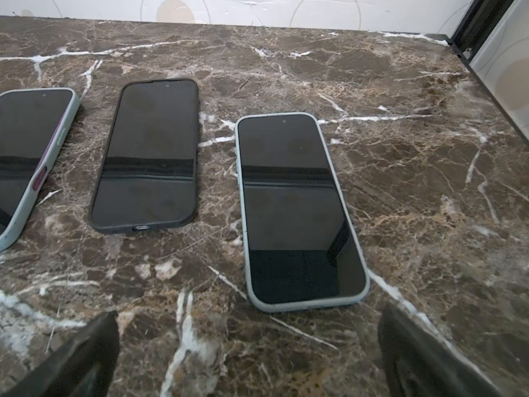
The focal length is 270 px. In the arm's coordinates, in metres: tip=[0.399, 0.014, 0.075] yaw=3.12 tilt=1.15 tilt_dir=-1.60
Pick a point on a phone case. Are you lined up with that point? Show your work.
Phone case: pixel (336, 301)
Where the gripper would land if it went straight down: (244, 351)
Gap right in the picture ≈ 0.053 m
Gap up in the picture ≈ 0.021 m
Picture right, in the arm's axes = (cos(yaw), sin(yaw)) = (cos(3.12), sin(3.12)) = (-1.000, 0.022)
Picture up, in the arm's axes = (-sin(yaw), cos(yaw)) = (-0.022, -1.000)
Move = gap right × picture right + gap up × picture up = 0.053 × (-1.000, 0.022) + 0.021 × (-0.022, -1.000) = (-0.053, -0.020) m
Goal = tip + move = (0.399, 0.014) + (-0.053, -0.020) = (0.346, -0.006) m
Distance to move = √((-0.053)² + (-0.020)²) = 0.057 m
Lined up (within 0.02 m)? 0.057 ≥ 0.02, so no
